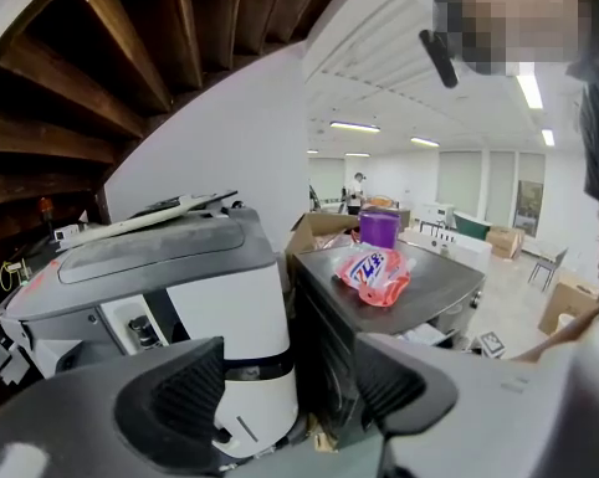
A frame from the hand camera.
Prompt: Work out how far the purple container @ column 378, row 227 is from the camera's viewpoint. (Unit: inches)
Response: 26.9

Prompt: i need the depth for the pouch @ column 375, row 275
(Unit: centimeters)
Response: 48.1

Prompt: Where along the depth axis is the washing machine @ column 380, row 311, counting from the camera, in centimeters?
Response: 42.5

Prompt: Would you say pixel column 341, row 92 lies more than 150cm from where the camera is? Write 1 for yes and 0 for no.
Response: 1

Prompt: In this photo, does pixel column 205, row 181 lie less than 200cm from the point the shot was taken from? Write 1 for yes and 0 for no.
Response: 1

